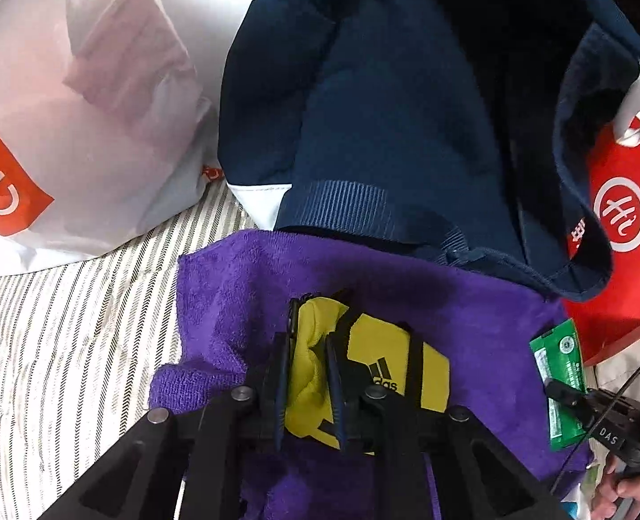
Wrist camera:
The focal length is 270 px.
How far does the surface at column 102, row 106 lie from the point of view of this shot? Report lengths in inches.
2.9 inches
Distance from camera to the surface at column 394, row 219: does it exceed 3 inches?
yes
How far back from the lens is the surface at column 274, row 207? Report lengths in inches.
6.5 inches
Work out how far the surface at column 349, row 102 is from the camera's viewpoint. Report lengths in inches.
6.6 inches
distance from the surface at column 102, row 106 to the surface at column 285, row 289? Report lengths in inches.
5.2 inches
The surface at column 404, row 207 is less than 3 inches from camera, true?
no
